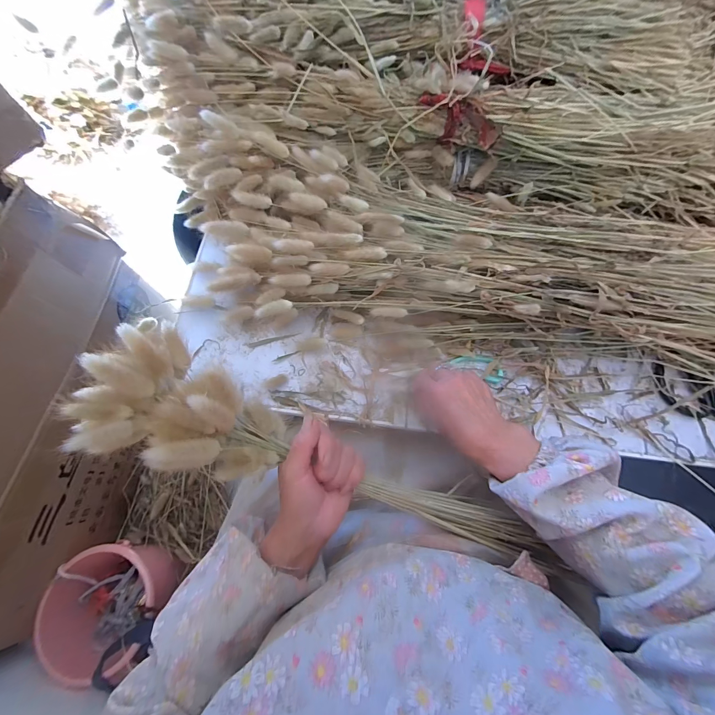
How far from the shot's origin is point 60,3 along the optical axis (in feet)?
3.845

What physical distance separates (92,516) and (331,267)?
2.405 ft

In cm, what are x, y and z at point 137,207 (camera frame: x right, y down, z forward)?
(-88.2, -59.9, 133.1)

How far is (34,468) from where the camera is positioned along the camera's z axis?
544mm

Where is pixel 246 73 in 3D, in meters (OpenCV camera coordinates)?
(-0.152, -0.390, 0.456)

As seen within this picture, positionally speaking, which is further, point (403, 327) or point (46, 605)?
point (46, 605)

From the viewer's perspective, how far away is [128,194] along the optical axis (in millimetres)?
1323

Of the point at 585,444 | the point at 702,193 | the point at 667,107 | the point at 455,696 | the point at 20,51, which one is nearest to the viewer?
the point at 455,696

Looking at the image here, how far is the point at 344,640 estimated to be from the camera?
0.728 feet

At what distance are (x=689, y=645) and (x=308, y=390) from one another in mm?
399

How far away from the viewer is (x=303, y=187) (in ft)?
1.490

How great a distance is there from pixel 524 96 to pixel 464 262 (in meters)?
0.218

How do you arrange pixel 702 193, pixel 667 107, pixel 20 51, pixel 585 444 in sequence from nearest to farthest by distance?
pixel 585 444 < pixel 667 107 < pixel 702 193 < pixel 20 51

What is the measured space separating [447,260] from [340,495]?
0.290 metres

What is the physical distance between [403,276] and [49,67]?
5.445ft

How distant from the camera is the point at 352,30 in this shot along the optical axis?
41.3 centimetres

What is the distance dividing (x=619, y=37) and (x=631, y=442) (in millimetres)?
476

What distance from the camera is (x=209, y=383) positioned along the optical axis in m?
0.283

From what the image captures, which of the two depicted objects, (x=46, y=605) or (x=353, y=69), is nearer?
(x=353, y=69)

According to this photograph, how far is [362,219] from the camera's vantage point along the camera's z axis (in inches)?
15.89

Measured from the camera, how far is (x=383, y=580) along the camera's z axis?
264 millimetres

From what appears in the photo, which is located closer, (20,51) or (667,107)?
(667,107)

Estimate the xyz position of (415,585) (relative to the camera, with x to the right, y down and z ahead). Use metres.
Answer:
(0.046, 0.182, 0.265)
